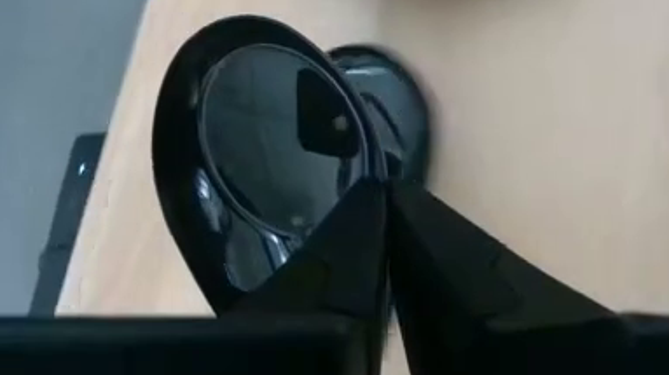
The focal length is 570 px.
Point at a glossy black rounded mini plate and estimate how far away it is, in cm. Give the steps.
Position in the image: (268, 147)
Edges: (164, 211), (337, 70)
Apparent size = sqrt((337 - 164)^2 + (211 - 70)^2) = 223 px
Actual size ≈ 4.5 cm
Depth = focal length * actual size / apparent size = 570 * 4.5 / 223 = 11.5 cm
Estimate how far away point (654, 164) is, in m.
0.307
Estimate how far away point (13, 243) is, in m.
1.370
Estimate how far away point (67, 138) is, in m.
1.393
